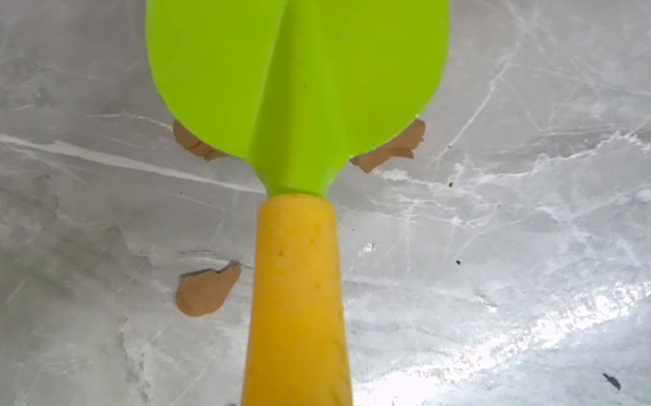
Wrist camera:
53 centimetres: is the spot at pixel column 127, row 371 farther than that from the camera? (Y/N)
N
Find the depth of the spot at pixel column 246, row 52. Measure in centimetres.
11.3 centimetres
How far away does the spot at pixel column 631, row 148 sit from the point where this was shot, in centimetres?
22.8 centimetres
What distance separates the spot at pixel column 421, row 197 from the camera, in centimetres?
22.6 centimetres
From this vantage point, how far off is the spot at pixel column 529, row 359, in centimetres?
23.1 centimetres
